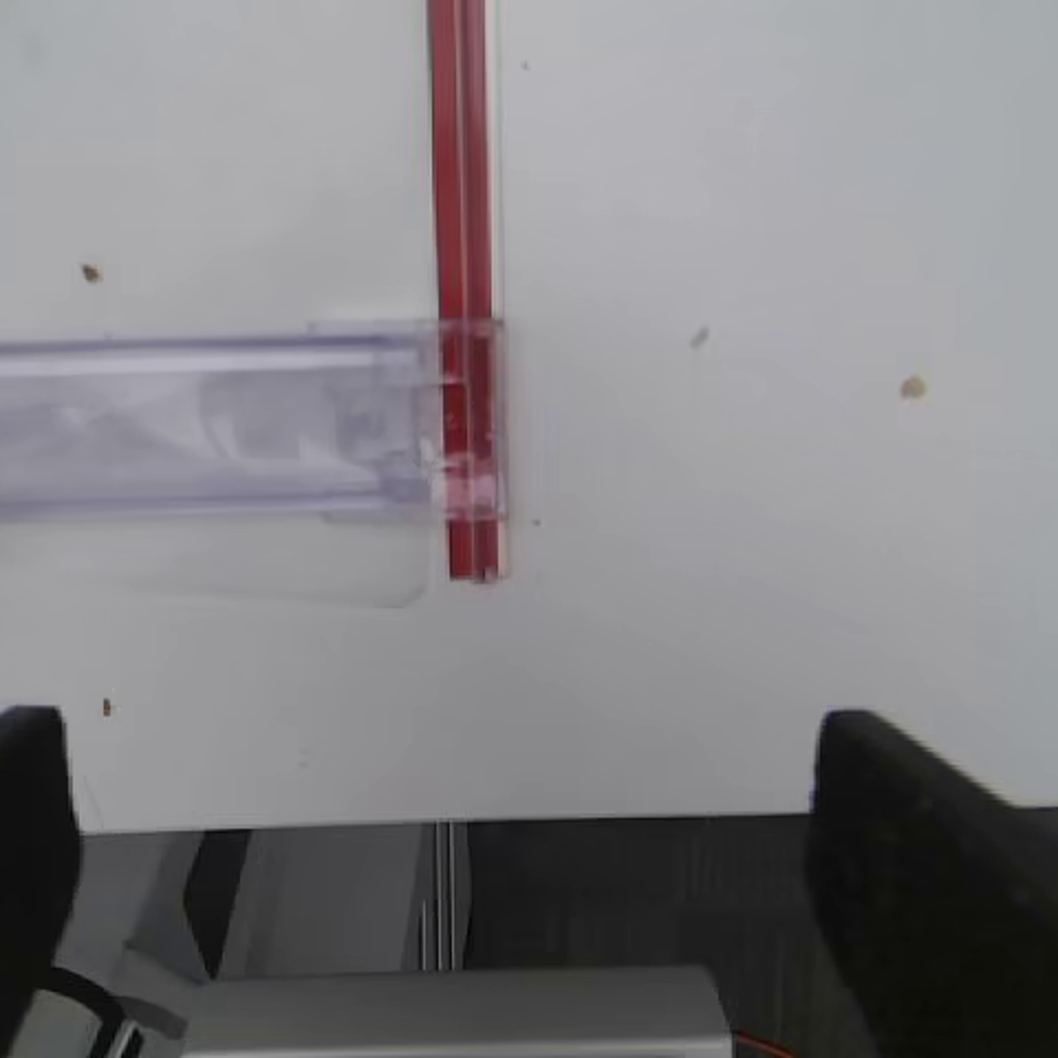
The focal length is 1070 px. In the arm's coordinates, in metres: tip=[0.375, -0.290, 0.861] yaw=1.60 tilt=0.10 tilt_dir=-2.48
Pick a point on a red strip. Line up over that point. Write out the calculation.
Red strip: at (461, 428)
Where the gripper would land: (468, 515)
Error right in the picture ≈ -0.001 m
Error up in the picture ≈ 0.018 m
Picture right, in the arm's axes = (cos(yaw), sin(yaw)) = (cos(1.60), sin(1.60)) = (-0.029, 1.000)
Picture up, in the arm's axes = (-sin(yaw), cos(yaw)) = (-1.000, -0.029)
Move = error right × picture right + error up × picture up = -0.001 × (-0.029, 1.000) + 0.018 × (-1.000, -0.029) = (-0.018, -0.002) m
Goal = tip + move = (0.375, -0.290) + (-0.018, -0.002) = (0.357, -0.292) m
Length of the move = √((-0.018)² + (-0.002)²) = 0.018 m
Lined up before the move (within 0.02 m)? 0.018 < 0.02, so yes
